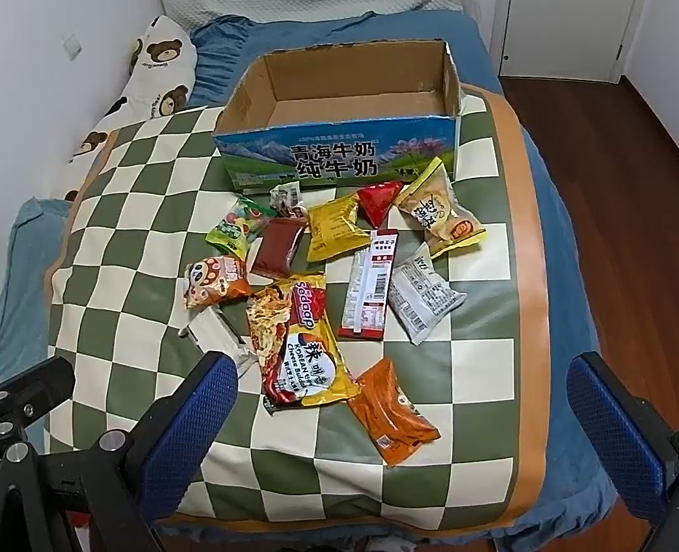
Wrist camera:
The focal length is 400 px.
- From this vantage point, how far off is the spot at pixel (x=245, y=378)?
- I'd estimate 48.3 centimeters.
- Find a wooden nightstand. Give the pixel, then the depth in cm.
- I can't tell, because I don't see any wooden nightstand.
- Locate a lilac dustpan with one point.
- This image doesn't seem to have a lilac dustpan in it.
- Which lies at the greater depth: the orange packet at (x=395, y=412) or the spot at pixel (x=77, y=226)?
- The spot at pixel (x=77, y=226) lies farther out.
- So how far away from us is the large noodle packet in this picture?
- It's about 45.7 centimeters away.
